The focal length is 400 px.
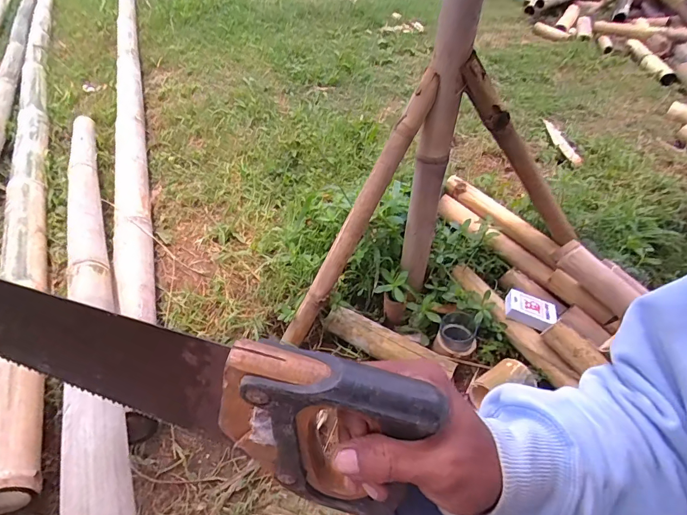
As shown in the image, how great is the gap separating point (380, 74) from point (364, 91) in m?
0.133

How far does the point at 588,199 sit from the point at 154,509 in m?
1.151

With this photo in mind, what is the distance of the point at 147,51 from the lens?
1734 mm

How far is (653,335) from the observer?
30.5 cm

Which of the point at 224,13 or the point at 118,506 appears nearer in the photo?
the point at 118,506

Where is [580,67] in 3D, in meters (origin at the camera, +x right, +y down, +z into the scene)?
(0.911, -0.730, 1.546)

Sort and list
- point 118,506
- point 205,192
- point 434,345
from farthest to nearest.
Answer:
point 205,192, point 434,345, point 118,506

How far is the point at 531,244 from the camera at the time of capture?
0.910 metres

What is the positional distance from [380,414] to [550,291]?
2.573 ft

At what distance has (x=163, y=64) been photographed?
1.641m

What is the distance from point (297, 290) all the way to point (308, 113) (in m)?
0.755

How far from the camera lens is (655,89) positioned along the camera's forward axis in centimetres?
145.5

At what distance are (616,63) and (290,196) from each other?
4.716ft

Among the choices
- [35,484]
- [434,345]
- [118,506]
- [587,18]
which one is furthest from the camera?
[587,18]

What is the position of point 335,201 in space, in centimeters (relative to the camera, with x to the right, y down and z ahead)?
(-1.8, -12.6, 90.5)

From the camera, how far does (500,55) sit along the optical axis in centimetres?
161.0

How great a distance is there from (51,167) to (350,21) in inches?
58.06

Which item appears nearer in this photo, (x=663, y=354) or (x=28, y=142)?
(x=663, y=354)

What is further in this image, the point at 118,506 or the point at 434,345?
the point at 434,345

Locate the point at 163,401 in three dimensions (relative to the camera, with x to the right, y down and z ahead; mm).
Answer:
(-119, 96, 265)

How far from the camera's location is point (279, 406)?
0.223 m

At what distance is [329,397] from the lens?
0.708 ft

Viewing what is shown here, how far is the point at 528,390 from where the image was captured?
1.001 feet
